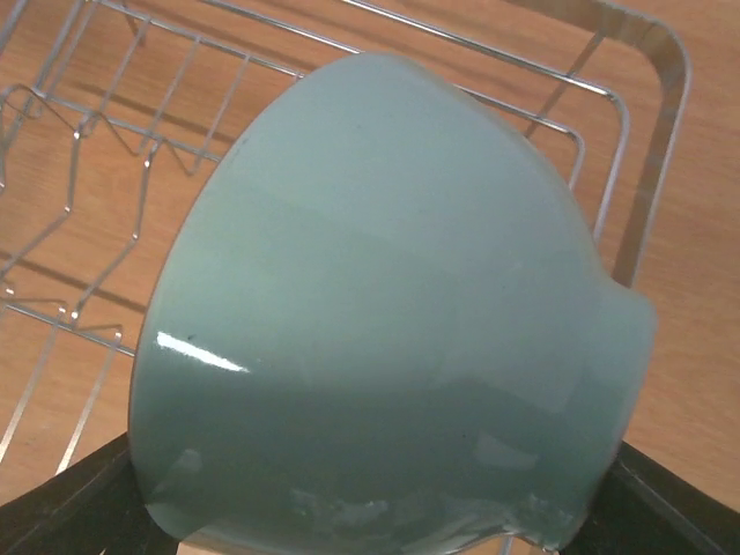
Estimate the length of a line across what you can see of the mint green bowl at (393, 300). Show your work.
Actual size ≈ 7.1 cm
Edges: (168, 258), (630, 412)
Size in pixels = √((630 - 168)² + (412 - 258)²) = 487 px
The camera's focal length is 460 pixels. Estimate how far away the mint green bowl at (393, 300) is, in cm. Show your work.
Distance from the camera = focal length × actual size / size in pixels = 460 × 7.1 / 487 = 6.7 cm
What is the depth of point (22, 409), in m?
0.246
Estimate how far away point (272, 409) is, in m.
0.062
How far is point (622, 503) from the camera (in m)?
0.066
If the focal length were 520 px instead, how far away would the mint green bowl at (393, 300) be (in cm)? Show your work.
Distance from the camera = focal length × actual size / size in pixels = 520 × 7.1 / 487 = 7.6 cm
